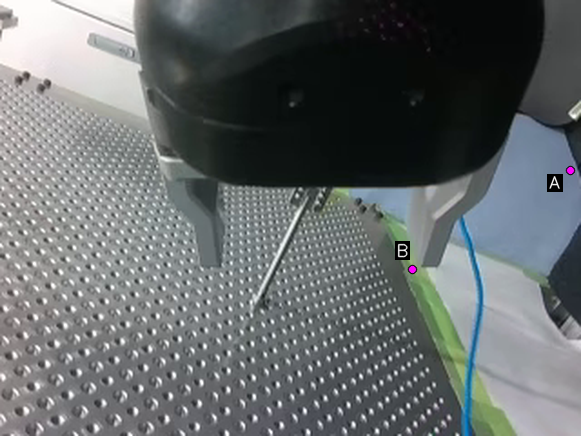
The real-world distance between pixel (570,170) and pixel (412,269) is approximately 28 inches.
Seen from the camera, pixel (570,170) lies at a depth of 49 inches.
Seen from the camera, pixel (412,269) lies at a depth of 29 inches.
